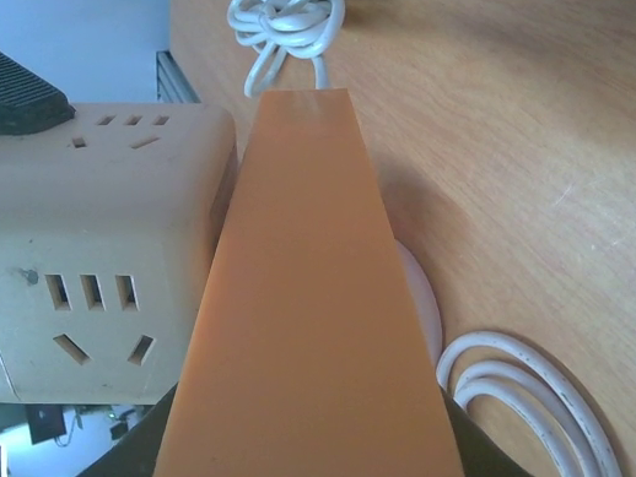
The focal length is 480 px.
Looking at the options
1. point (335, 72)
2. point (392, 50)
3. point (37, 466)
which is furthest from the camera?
point (37, 466)

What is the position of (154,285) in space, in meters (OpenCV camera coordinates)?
(-0.030, 0.009, 0.089)

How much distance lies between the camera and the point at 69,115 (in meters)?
0.109

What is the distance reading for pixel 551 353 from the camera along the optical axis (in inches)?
8.36

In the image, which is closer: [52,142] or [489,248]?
[52,142]

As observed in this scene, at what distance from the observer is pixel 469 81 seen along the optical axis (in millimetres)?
220

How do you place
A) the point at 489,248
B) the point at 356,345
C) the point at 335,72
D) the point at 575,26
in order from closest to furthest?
the point at 356,345, the point at 575,26, the point at 489,248, the point at 335,72

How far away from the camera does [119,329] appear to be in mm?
96

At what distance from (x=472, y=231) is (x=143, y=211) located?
0.188 m

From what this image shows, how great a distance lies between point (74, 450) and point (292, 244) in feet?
12.299

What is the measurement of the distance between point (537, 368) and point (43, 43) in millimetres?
745

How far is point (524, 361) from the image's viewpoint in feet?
0.719

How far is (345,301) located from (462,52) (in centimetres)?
18.5

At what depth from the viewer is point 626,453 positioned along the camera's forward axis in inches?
7.56

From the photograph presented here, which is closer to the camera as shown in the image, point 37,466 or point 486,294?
point 486,294

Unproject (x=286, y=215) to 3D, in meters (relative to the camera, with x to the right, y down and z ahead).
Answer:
(-0.006, -0.005, 0.095)

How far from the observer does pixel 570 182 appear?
0.613ft

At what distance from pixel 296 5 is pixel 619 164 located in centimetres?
19.9

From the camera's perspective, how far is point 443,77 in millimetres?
233

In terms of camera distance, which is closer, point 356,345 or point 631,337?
point 356,345

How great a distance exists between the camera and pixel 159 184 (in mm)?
89

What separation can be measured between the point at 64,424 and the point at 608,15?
364.9 cm

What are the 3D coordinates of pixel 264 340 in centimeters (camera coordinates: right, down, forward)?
(-0.7, 1.4, 6.7)
